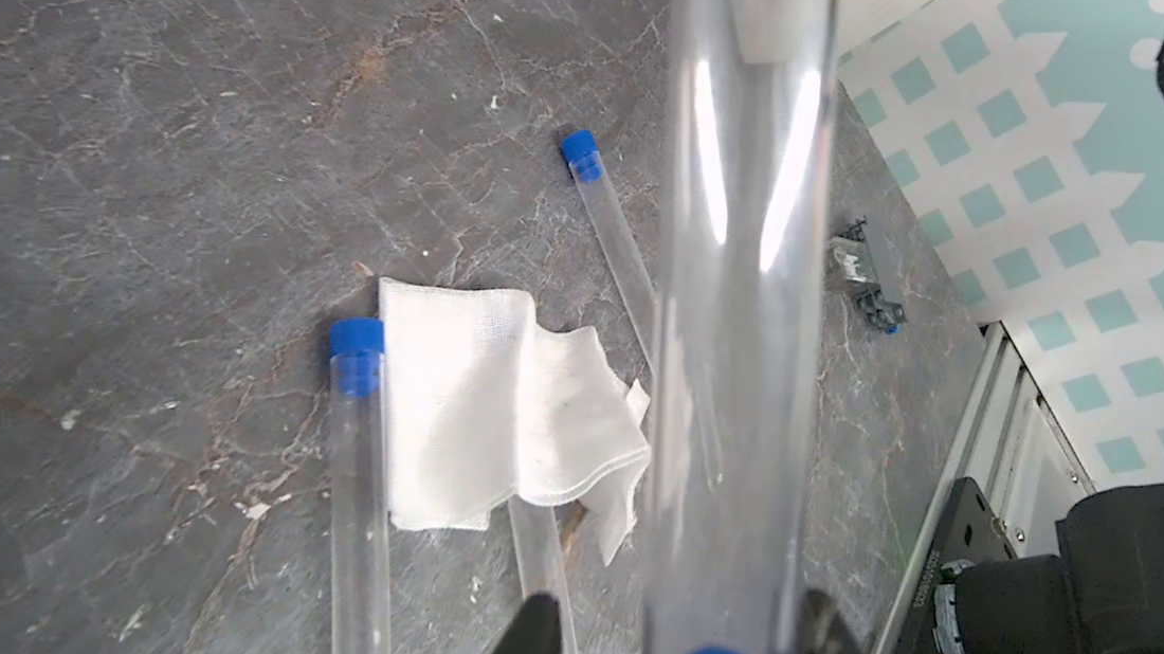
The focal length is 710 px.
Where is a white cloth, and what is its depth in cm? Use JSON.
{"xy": [508, 404], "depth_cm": 23.8}
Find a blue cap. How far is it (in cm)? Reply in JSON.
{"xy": [579, 149], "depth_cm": 32.4}
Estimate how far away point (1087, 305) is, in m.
0.600
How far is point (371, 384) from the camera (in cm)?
21.4
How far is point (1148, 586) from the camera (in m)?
0.306
